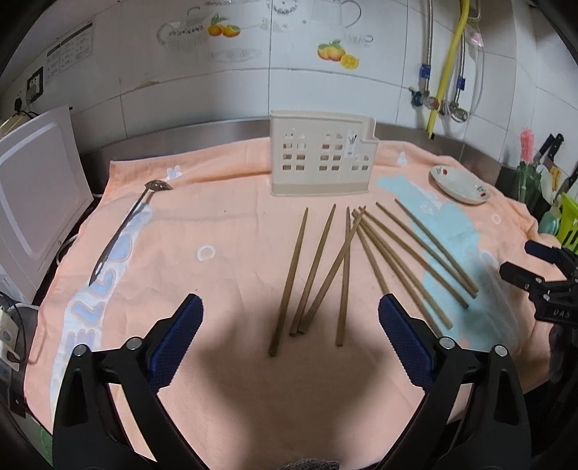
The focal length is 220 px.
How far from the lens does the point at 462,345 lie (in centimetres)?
17.0

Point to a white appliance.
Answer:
[36,203]

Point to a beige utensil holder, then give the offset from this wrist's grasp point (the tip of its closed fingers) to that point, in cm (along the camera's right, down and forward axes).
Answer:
(322, 156), offset (5.1, -16.2, 21.7)

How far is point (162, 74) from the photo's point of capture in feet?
1.00

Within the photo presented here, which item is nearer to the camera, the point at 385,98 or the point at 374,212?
the point at 374,212

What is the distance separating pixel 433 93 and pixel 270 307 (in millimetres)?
660

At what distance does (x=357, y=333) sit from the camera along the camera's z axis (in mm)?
195

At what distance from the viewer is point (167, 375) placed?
6.3 centimetres

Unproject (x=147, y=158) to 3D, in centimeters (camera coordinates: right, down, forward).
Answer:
(-31.1, -16.3, 38.8)

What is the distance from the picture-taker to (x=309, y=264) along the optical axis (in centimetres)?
26.4

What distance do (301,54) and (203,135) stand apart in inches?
10.44

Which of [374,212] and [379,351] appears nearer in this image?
[379,351]

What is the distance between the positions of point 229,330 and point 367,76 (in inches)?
21.61

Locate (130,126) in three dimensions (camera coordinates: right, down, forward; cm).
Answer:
(-35.3, -23.5, 35.3)

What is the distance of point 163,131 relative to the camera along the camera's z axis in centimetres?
36.8

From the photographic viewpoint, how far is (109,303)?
0.630ft

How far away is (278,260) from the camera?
0.27m

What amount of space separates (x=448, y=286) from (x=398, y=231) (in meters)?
0.12

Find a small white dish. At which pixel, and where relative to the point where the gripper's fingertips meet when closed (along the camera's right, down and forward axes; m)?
[459, 184], offset (0.468, -0.170, 0.348)

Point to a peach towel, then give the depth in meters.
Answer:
(217, 224), 0.312 meters

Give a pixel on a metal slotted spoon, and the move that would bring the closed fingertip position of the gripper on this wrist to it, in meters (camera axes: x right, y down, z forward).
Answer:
(123,224), offset (-0.267, -0.049, 0.150)

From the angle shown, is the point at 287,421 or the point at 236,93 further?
the point at 236,93
